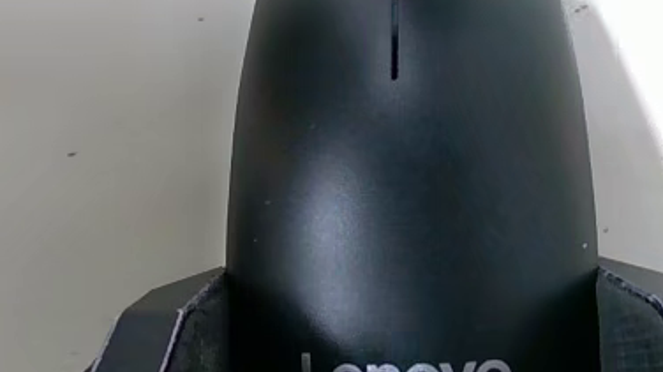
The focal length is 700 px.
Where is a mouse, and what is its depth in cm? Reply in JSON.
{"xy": [411, 233], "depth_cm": 8.6}
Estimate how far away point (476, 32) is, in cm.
9.9
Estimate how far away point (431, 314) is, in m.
0.083
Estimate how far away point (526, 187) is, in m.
0.090
